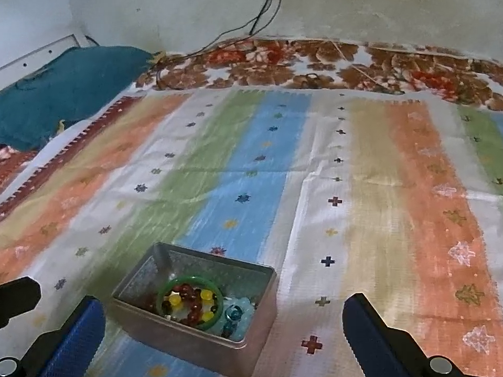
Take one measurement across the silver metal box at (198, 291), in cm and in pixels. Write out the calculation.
Physical span ≈ 11.2 cm
Endpoints: (174, 357), (213, 255)
Span in the image = √((213 − 174)² + (357 − 255)²) = 109 px
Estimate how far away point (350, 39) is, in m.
0.915
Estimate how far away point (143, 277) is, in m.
0.340
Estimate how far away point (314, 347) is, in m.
0.284
